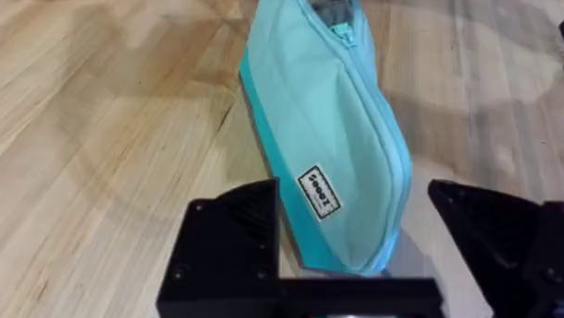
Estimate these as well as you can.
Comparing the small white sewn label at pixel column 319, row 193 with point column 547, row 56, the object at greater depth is point column 547, row 56.
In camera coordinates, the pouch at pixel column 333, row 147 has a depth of 8.5 in.
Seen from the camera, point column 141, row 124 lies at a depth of 10.9 in.
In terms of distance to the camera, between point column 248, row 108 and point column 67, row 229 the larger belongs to point column 248, row 108.
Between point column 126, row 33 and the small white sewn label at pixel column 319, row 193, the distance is 10.1 in.
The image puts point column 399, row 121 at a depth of 12.9 in.
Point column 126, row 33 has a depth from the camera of 13.1 in.
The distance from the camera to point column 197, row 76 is 12.4 in.
